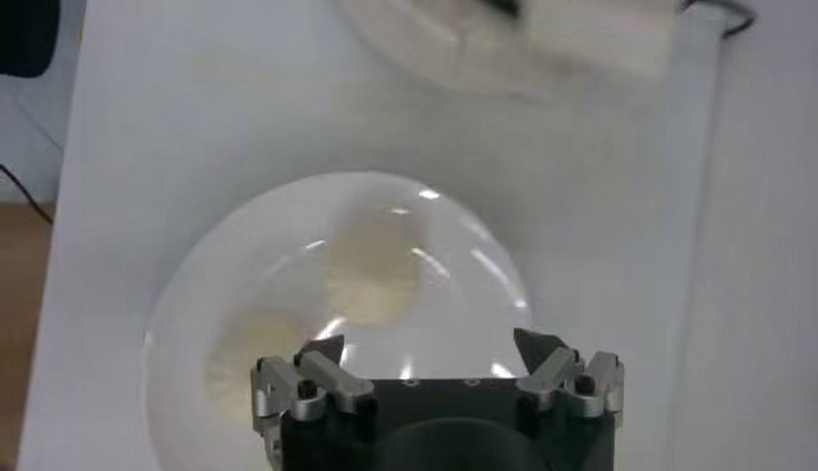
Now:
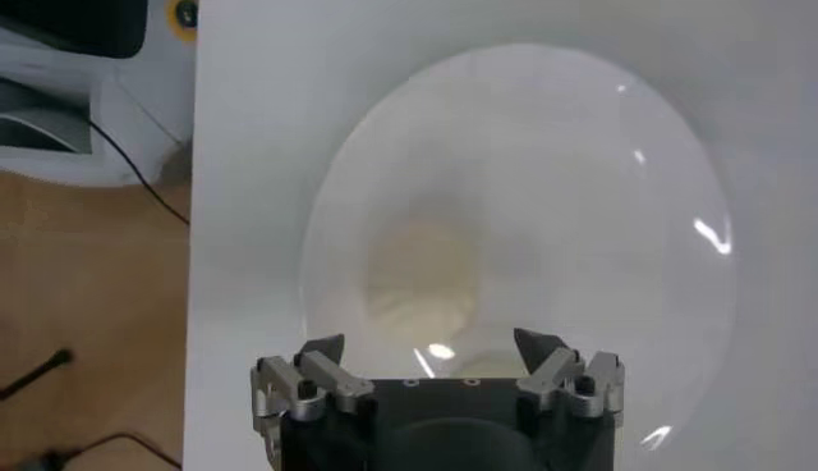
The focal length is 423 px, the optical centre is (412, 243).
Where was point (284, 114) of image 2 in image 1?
[146, 210]
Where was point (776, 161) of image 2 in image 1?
[578, 272]
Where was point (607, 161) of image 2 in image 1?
[435, 268]
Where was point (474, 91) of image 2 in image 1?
[319, 207]
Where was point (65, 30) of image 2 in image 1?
out of view
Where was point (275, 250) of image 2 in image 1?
[126, 330]
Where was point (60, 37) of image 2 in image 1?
out of view
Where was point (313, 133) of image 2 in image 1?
[173, 228]
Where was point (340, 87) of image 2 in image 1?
[202, 190]
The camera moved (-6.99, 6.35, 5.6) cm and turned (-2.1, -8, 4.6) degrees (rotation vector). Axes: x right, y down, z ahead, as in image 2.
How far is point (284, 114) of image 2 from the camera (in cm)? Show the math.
Same point in image 1: (146, 210)
Lens distortion: small
With the camera's turn undone = (146, 210) rotated by (2.1, 8, -4.6) degrees = (219, 215)
Parallax in y = 215 - 114 = 101 px
Pixels from centre = 215 - 243 = -28 px
Depth = (focal length · move down - pixels from centre · move ahead) / parallax = (423 · 6.35 - (-28) · 5.6) / 101 = (2686.05 - (-156.8)) / 101 = 2842.85 / 101 = 28.1 cm
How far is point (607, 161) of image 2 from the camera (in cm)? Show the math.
Same point in image 1: (435, 268)
Lens distortion: small
With the camera's turn undone = (435, 268) rotated by (2.1, 8, -4.6) degrees = (496, 248)
Parallax in x = 496 - 607 = -111 px
Pixels from centre = 496 - 412 = 84 px
Depth = (focal length · move right - pixels from centre · move ahead) / parallax = (423 · (-6.99) - 84 · 5.6) / (-111) = (-2956.77 - 470.4) / (-111) = -3427.17 / (-111) = 30.9 cm
